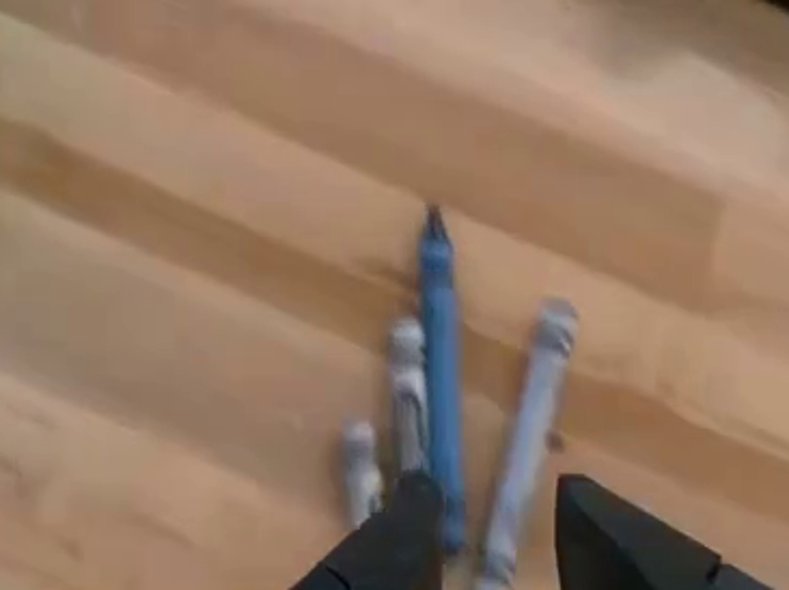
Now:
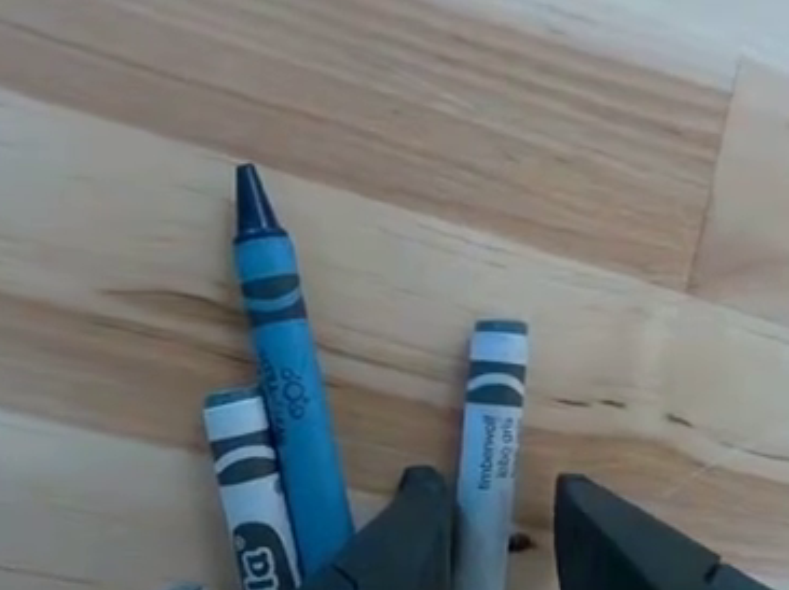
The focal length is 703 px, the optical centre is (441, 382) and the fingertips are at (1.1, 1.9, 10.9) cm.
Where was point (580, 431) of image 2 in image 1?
[604, 382]
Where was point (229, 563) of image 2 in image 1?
[391, 410]
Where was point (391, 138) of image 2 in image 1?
[514, 199]
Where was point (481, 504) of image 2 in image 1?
[536, 408]
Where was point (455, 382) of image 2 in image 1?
[531, 338]
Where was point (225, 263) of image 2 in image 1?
[413, 254]
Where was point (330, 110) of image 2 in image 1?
[483, 181]
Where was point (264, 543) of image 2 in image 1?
[411, 405]
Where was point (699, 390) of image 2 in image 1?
[685, 372]
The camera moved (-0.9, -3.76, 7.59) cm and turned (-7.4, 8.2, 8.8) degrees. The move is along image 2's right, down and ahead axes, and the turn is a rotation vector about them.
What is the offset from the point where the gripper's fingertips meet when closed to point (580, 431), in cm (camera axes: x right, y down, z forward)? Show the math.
Same point in image 1: (604, 382)
Lens distortion: small
With the camera's turn undone = (604, 382) rotated by (7.4, -8.2, -8.8) degrees = (493, 275)
Shift in y = 275 − 431 = -156 px
Pixels from centre = 275 − 382 = -107 px
Depth = (focal length × move down − pixels from centre × move ahead) / shift = (703 × (-3.76) − (-107) × 7.59) / (-156) = (-2643.28 − (-812.13)) / (-156) = -1831.15 / (-156) = 11.7 cm
Right of the camera = (x − centre x) × depth / focal length = (580 − 441) × 11.7 / 703 = 2.3 cm
Down from the camera = (y − centre y) × depth / focal length = (431 − 382) × 11.7 / 703 = 0.8 cm
From the fingertips = (right, down, depth) − fingertips = (2.3, 0.8, 11.7) − (1.1, 1.9, 10.9) = (1.2, -1.1, 0.8) cm
Between the fingers? maybe
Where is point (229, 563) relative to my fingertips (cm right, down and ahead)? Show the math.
Same point in image 1: (391, 410)
Lens distortion: small
With the camera's turn undone = (391, 410) rotated by (7.4, -8.2, -8.8) degrees = (286, 334)
Shift in y = 334 − 563 = -229 px
Pixels from centre = 334 − 382 = -48 px
Depth = (focal length × move down − pixels from centre × move ahead) / shift = (703 × (-3.76) − (-48) × 7.59) / (-229) = (-2643.28 − (-364.32)) / (-229) = -2278.96 / (-229) = 10.0 cm
Right of the camera = (x − centre x) × depth / focal length = (229 − 441) × 10.0 / 703 = -3.0 cm
Down from the camera = (y − centre y) × depth / focal length = (563 − 382) × 10.0 / 703 = 2.6 cm
From the fingertips = (right, down, depth) − fingertips = (-3.0, 2.6, 10.0) − (1.1, 1.9, 10.9) = (-4.1, 0.7, -0.9) cm
Between the fingers? maybe
